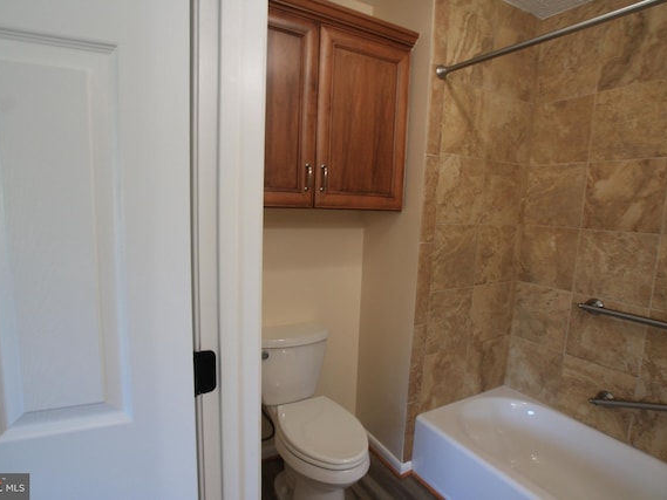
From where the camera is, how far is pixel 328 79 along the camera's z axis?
1.37m

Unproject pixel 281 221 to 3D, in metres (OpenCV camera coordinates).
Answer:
(-0.27, -0.14, 1.69)

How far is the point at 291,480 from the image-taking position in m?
1.61

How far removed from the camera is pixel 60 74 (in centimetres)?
51

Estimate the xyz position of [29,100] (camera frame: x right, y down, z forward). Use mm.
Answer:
(-474, -234, 500)

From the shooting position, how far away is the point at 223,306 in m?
0.66

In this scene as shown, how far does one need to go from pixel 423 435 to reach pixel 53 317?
171 centimetres

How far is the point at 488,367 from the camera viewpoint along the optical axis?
6.50 feet

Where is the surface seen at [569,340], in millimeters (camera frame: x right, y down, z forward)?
(1229, 472, 1769)

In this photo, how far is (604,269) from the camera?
64.2 inches

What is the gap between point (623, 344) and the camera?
1582 mm

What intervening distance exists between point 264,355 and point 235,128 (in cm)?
117

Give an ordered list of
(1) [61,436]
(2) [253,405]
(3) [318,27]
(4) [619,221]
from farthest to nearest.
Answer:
(4) [619,221], (3) [318,27], (2) [253,405], (1) [61,436]

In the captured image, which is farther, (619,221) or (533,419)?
(533,419)

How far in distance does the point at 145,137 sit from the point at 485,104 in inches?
65.4

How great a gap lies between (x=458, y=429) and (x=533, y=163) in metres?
1.49

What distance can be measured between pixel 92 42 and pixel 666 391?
88.5 inches

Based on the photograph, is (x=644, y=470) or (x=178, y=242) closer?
(x=178, y=242)

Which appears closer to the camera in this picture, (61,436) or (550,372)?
(61,436)

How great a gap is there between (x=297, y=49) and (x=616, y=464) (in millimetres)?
2336

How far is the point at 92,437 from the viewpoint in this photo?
59 cm

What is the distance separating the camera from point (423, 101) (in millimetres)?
1534

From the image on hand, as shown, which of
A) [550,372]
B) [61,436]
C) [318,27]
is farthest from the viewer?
[550,372]
